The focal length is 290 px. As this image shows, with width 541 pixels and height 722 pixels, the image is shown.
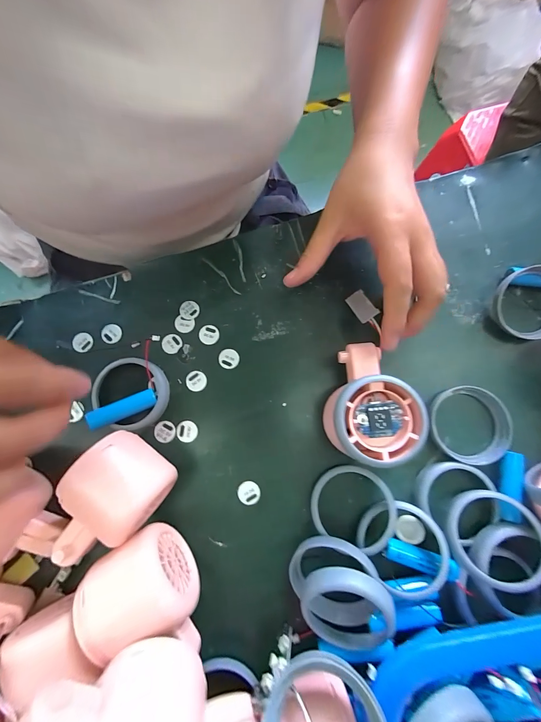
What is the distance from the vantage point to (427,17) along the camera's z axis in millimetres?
231

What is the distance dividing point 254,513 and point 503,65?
1.75 metres

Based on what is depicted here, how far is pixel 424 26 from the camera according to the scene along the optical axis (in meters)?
0.23

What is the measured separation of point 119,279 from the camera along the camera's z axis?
25.8cm

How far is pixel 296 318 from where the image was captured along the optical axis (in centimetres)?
25.3

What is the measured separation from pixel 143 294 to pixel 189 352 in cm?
6.8

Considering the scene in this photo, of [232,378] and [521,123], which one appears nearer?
[232,378]

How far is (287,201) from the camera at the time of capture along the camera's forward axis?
35.9cm

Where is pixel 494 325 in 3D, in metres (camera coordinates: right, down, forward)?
(0.187, -0.030, 0.244)

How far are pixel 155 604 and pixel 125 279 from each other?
0.777 ft

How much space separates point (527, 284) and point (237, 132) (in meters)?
0.27

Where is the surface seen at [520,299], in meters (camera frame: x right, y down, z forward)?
(0.213, -0.052, 0.249)

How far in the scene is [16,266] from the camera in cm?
103.4

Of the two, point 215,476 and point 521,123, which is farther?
point 521,123

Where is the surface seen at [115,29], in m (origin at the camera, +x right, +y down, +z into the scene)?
(-0.067, -0.143, 0.126)

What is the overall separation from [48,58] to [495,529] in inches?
14.03

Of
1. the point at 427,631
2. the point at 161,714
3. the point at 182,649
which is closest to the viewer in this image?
the point at 161,714

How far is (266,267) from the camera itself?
10.24 inches

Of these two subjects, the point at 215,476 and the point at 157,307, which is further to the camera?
the point at 157,307

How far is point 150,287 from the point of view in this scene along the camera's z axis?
0.846 ft

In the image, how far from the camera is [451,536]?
198 millimetres

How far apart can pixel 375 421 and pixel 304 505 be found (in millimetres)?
91

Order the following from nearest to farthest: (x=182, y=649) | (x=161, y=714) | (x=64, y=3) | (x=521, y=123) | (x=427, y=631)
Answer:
(x=64, y=3) < (x=161, y=714) < (x=182, y=649) < (x=427, y=631) < (x=521, y=123)
